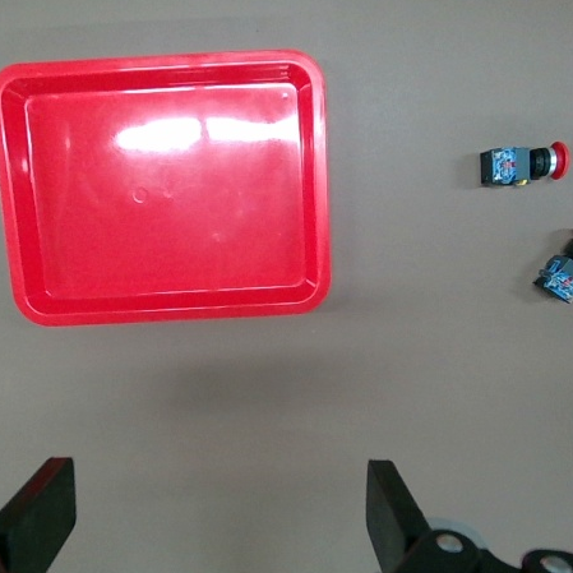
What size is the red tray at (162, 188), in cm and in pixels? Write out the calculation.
Physical size ≈ 33.1 cm
Edge pixels: (0, 197), (327, 180)
Size in the image = sqrt((327 - 0)^2 + (197 - 180)^2) = 327 px
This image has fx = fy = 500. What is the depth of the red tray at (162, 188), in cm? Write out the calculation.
Depth = focal length * physical size / size in the image = 500 * 33.1 / 327 = 50.6 cm
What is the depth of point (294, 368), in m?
0.559
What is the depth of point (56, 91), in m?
0.500
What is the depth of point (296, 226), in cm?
53.1
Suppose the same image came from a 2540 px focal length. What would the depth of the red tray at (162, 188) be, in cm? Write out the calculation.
Depth = focal length * physical size / size in the image = 2540 * 33.1 / 327 = 257.1 cm
